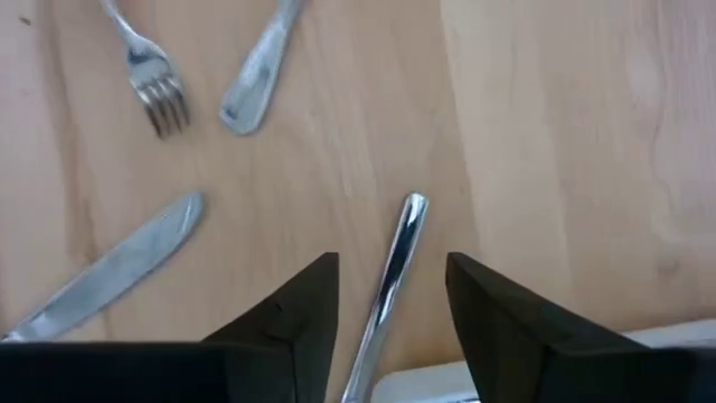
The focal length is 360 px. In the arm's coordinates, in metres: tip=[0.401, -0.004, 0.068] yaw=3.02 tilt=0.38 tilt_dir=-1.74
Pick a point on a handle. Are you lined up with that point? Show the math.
Handle: at (398, 263)
Going straight down, the gripper lands at: (378, 244)
Offset right in the image: about 0.010 m
Offset up in the image: about -0.010 m
Image right, in the arm's axes = (cos(yaw), sin(yaw)) = (cos(3.02), sin(3.02)) = (-0.993, 0.121)
Image up, in the arm's axes = (-sin(yaw), cos(yaw)) = (-0.121, -0.993)
Move = offset right * image right + offset up * image up = 0.010 * (-0.993, 0.121) + (-0.010) * (-0.121, -0.993) = (-0.009, 0.011) m
New position = tip + move = (0.401, -0.004) + (-0.009, 0.011) = (0.392, 0.007) m
Distance to move = sqrt((-0.009)^2 + 0.011^2) = 0.014 m
Lined up (within 0.02 m)? 0.014 < 0.02, so yes
